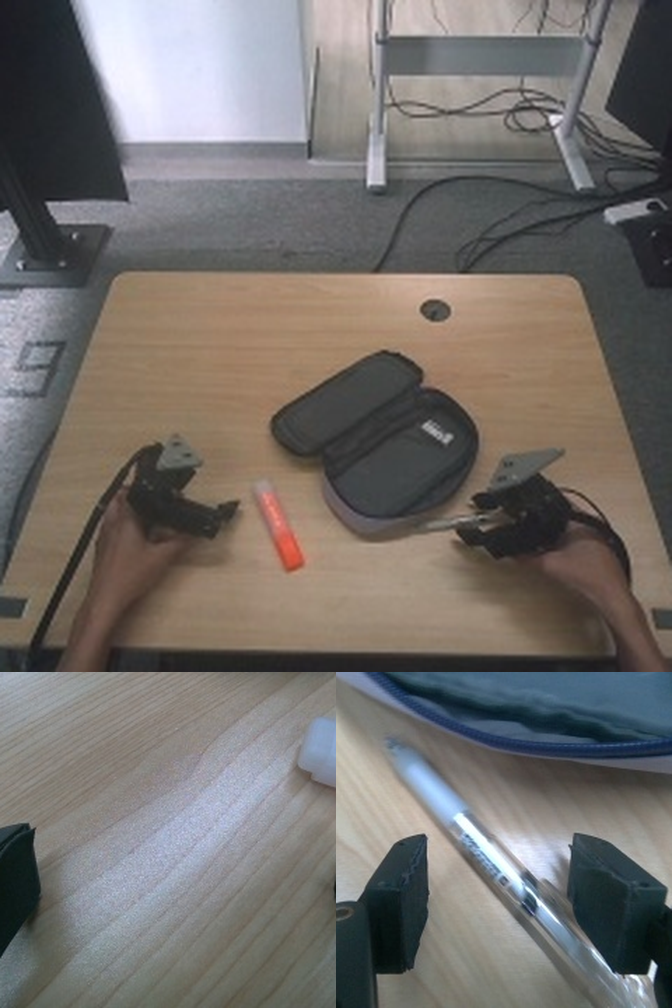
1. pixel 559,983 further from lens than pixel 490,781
No.
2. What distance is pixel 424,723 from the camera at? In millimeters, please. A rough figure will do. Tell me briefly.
Looks like 136 mm.
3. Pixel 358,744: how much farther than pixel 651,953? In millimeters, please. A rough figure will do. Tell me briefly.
62 mm, approximately.
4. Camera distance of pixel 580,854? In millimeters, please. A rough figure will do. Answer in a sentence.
I'd estimate 87 mm.
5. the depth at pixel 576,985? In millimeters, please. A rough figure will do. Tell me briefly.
95 mm.
